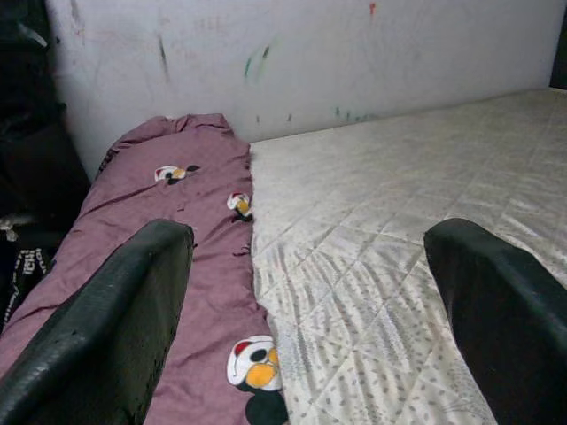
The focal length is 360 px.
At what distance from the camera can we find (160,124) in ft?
3.99

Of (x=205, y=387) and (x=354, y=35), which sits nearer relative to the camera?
(x=205, y=387)

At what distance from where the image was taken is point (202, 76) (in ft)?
4.00

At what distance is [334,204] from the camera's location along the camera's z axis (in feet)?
2.82

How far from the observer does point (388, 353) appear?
49.5cm

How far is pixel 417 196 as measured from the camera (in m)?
0.84

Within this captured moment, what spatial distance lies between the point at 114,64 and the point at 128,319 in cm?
131.2

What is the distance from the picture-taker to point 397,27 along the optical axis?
4.041 ft

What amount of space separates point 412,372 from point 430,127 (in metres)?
0.95

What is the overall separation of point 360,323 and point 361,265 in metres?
0.14

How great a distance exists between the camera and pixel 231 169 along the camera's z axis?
1.04 metres

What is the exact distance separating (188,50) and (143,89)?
20.0 cm

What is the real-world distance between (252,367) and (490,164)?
0.79 m

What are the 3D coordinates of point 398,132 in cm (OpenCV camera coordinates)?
(38.0, -25.9, 120.8)

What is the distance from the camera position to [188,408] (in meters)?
0.44

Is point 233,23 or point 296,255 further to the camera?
point 233,23

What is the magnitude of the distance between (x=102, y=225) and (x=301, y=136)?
2.392 feet

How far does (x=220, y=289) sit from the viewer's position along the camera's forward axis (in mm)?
606

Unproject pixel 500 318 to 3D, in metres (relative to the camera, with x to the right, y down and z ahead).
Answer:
(0.043, 0.022, 0.072)

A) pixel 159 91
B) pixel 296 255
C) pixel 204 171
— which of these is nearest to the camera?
pixel 296 255

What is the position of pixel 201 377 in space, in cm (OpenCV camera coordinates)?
(-11.1, 22.3, 47.7)

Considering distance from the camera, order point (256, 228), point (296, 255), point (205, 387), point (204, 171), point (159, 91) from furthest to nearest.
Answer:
point (159, 91) > point (204, 171) > point (256, 228) > point (296, 255) > point (205, 387)

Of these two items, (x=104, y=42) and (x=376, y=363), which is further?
(x=104, y=42)
